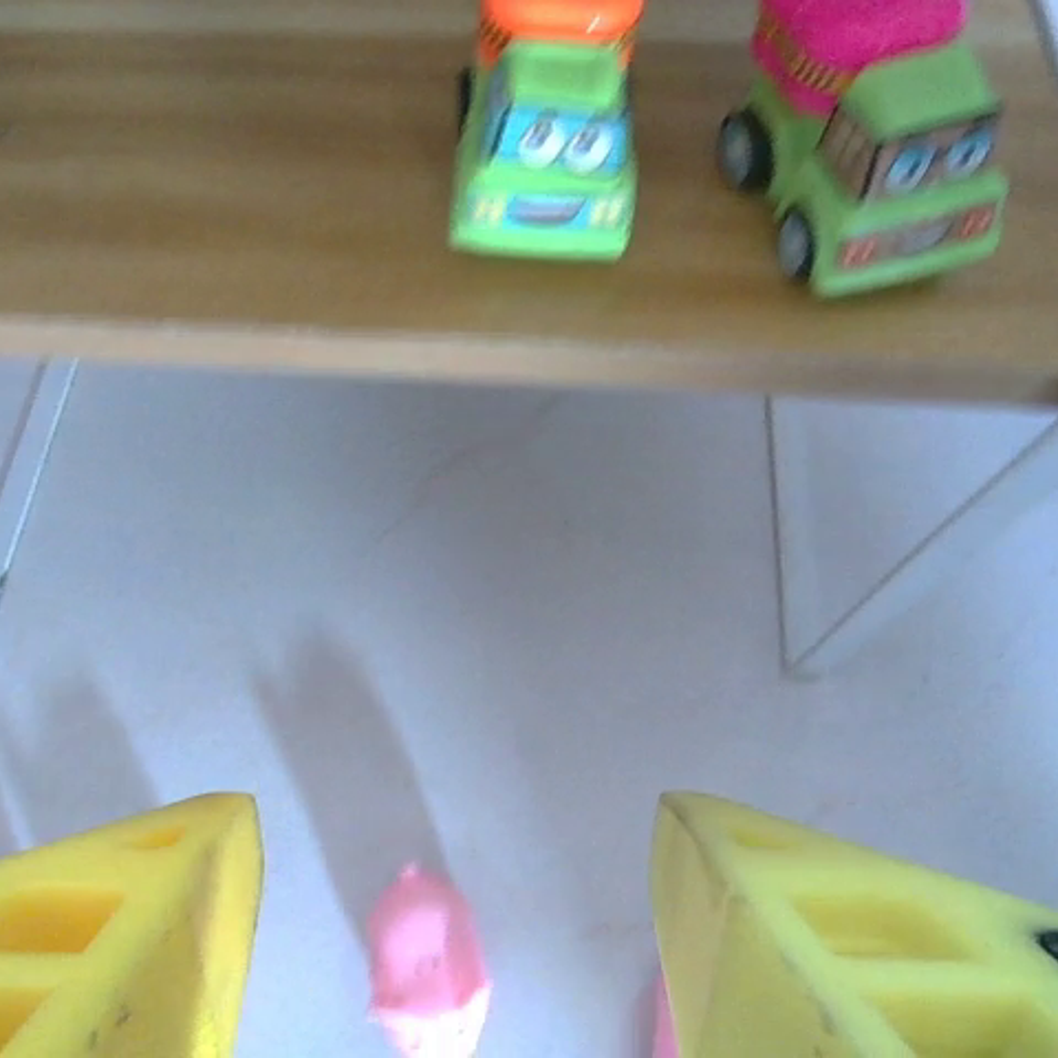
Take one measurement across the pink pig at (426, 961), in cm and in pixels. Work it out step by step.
Physical size ~ 3.0 cm
Edge pixels: (371, 963), (484, 959)
Size in pixels = sqrt((484 - 371)**2 + (963 - 959)**2) = 113 px
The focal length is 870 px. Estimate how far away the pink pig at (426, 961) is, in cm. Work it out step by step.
Depth = focal length * physical size / size in pixels = 870 * 3.0 / 113 = 23.1 cm
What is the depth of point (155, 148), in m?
0.17
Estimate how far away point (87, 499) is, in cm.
32.0
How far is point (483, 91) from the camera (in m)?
0.14
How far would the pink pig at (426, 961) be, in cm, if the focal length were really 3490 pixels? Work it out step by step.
Depth = focal length * physical size / size in pixels = 3490 * 3.0 / 113 = 92.7 cm
